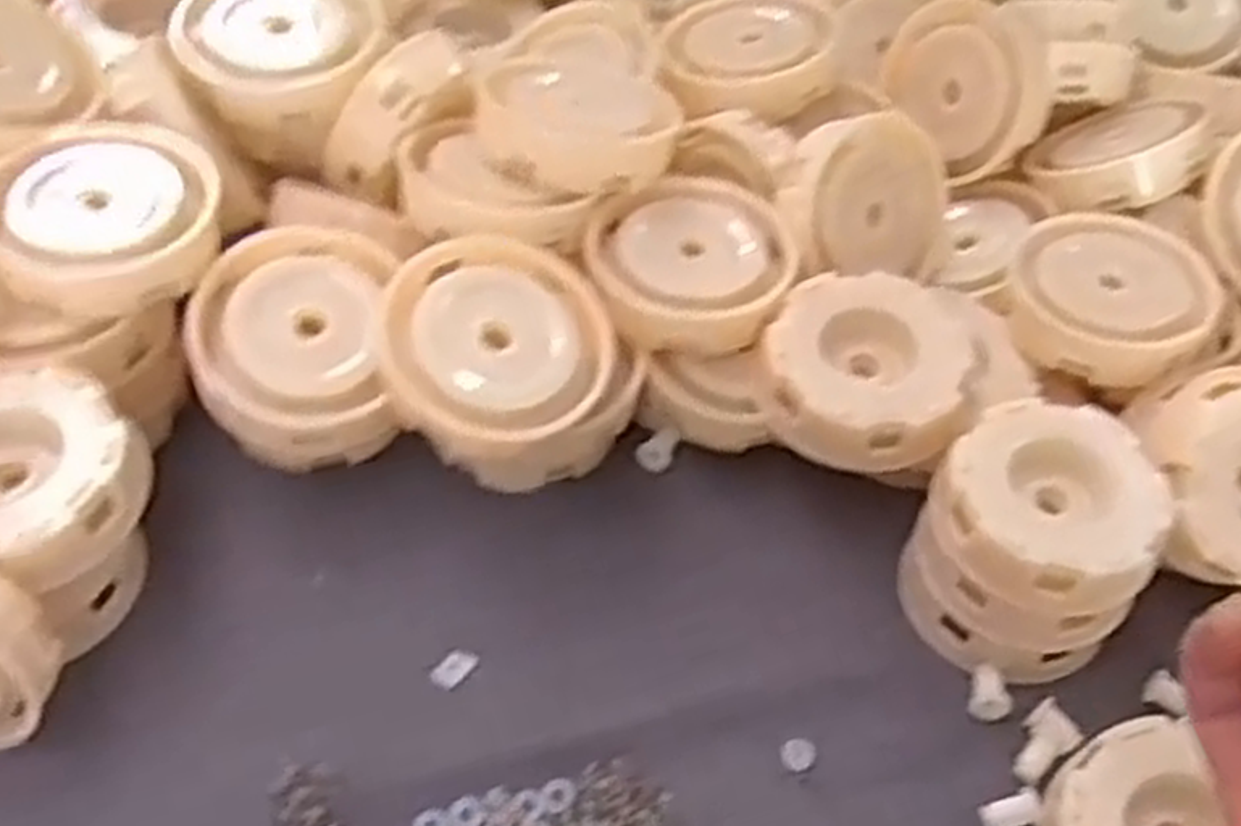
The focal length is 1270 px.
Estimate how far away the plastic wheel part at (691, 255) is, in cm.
42.6
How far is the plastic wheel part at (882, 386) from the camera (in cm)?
40.3
